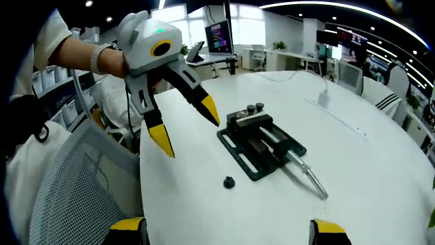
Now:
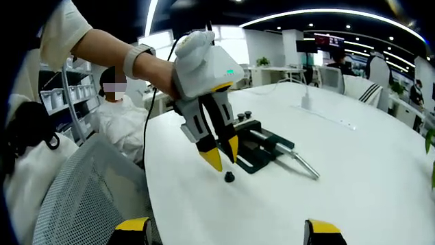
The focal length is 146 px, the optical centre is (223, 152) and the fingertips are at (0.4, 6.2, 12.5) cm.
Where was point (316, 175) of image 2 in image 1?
[325, 195]
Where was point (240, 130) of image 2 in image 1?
[247, 125]
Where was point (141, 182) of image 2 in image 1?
[135, 172]
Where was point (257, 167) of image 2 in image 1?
[262, 173]
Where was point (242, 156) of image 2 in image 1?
[247, 156]
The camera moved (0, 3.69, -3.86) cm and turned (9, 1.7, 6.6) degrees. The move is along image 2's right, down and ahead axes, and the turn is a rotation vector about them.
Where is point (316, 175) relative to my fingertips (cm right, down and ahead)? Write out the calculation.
Match in image 1: (325, 195)
Lens distortion: too large to triangulate
Depth by eye ~ 21.6 cm
Right of the camera ~ 16.4 cm
Down from the camera ~ 4.0 cm
From the fingertips = (right, down, depth) - fingertips = (16.4, 4.0, 21.6) - (0.4, 6.2, 12.5) = (16.0, -2.2, 9.1) cm
Is that point where the fingertips would close? no
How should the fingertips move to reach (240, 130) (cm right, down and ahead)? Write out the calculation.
Match in image 1: (247, 125)
Lens distortion: small
Corrected for the turn = (247, 125) rotated by (-9, -1.7, -6.6) degrees = (240, 146)
Shift in y = 146 - 130 = 16 px
Pixels from centre = 146 - 152 = -6 px
Depth = (focal length * move down - pixels from centre * move ahead) / shift = (146 * 3.69 - (-6) * (-3.86)) / 16 = (538.74 - 23.16) / 16 = 515.58 / 16 = 32.2 cm
Right of the camera ~ 3.7 cm
Down from the camera ~ -5.0 cm
From the fingertips = (right, down, depth) - fingertips = (3.7, -5.0, 32.2) - (0.4, 6.2, 12.5) = (3.3, -11.2, 19.7) cm
Is that point where the fingertips would close? no
